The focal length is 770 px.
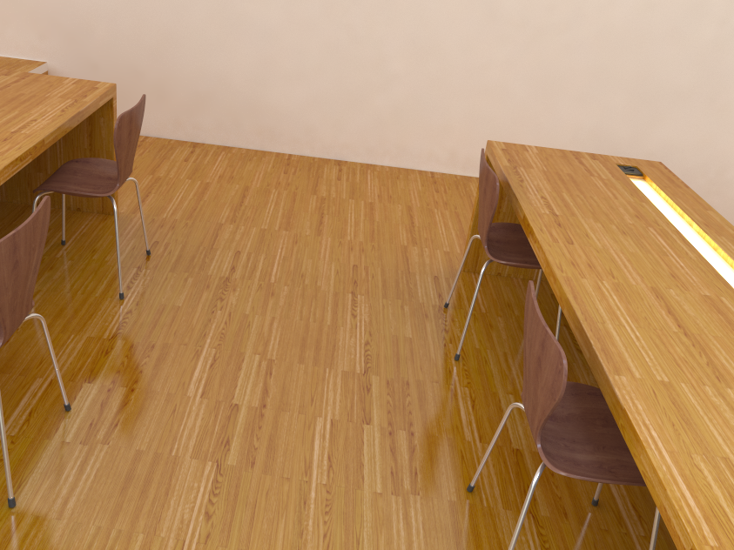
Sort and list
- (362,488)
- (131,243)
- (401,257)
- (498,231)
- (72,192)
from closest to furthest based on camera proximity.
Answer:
(362,488), (72,192), (498,231), (131,243), (401,257)

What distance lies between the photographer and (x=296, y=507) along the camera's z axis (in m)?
2.03

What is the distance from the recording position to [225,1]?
4.42 meters

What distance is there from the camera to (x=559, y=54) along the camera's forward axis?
456cm

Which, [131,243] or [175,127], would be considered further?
[175,127]

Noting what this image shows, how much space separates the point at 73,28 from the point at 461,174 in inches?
97.0

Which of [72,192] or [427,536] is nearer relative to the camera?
[427,536]

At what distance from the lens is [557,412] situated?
6.36 feet

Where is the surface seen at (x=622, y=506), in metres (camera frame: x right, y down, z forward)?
(0.73, 0.67, 2.22)

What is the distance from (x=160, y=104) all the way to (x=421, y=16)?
164 cm

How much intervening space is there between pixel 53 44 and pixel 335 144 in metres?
1.75

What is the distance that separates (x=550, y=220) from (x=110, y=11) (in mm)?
3125

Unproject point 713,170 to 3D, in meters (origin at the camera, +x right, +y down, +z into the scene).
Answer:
(2.15, -0.65, 4.87)

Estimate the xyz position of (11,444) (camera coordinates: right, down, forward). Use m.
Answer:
(-0.98, 0.47, 2.10)

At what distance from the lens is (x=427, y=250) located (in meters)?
3.72

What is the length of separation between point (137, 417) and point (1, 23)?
3.22 meters

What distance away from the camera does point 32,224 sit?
5.92 feet

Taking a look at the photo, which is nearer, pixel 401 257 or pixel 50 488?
pixel 50 488

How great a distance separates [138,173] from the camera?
13.6ft

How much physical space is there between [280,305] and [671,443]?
1.81 metres

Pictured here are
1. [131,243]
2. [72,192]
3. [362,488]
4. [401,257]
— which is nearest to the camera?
[362,488]

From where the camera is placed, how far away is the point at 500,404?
261cm

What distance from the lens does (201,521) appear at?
1936 mm
